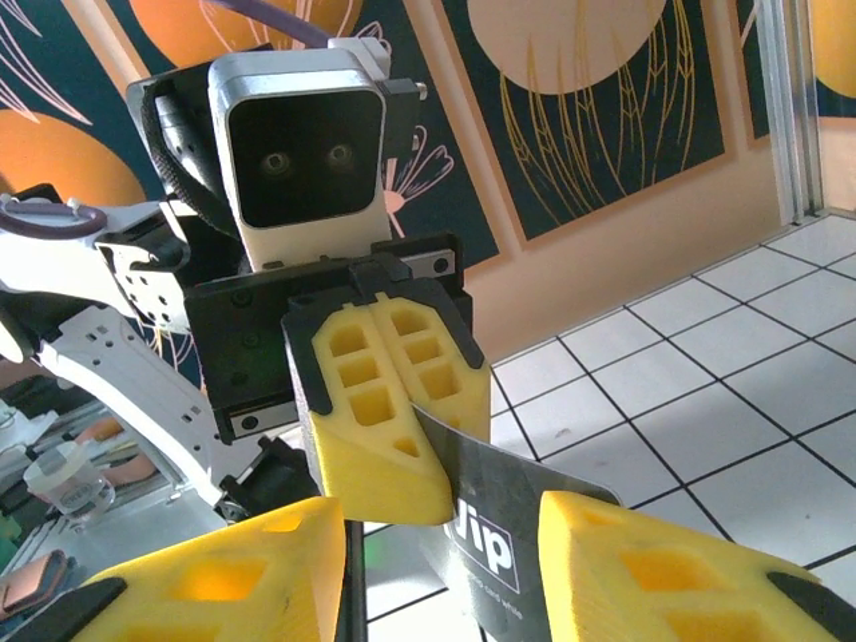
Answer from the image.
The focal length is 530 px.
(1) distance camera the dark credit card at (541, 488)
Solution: About 3.7 in
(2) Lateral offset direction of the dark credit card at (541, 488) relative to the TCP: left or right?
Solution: Right
